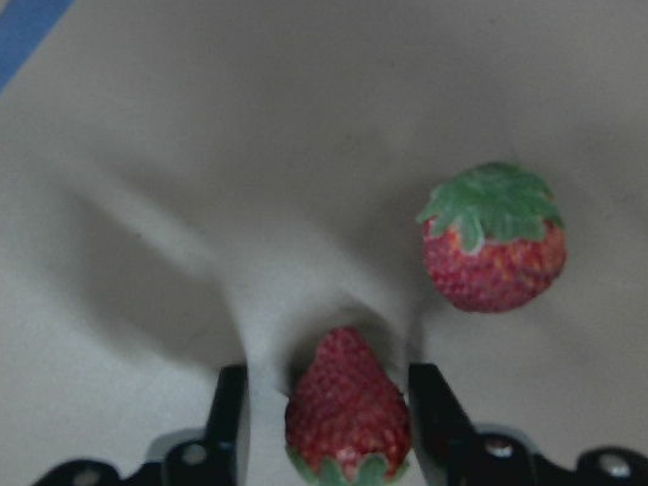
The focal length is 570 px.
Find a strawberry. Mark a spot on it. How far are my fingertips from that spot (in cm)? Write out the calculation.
Where the fingertips would meet: at (328, 398), depth ≈ 16.0 cm
Strawberry: at (347, 415), depth ≈ 13.3 cm
Forward = object depth - fingertip depth = 13.3 - 16.0 = -2.7 cm
Right of the fingertips ≈ 0.2 cm
Down from the fingertips ≈ -0.6 cm
Straight-line distance = sqrt(forward^2 + right^2 + down^2) = sqrt((-2.7)^2 + 0.2^2 + (-0.6)^2) = 2.8 cm
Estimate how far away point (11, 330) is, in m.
0.139
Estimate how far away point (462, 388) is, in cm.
16.1
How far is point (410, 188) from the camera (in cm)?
14.5
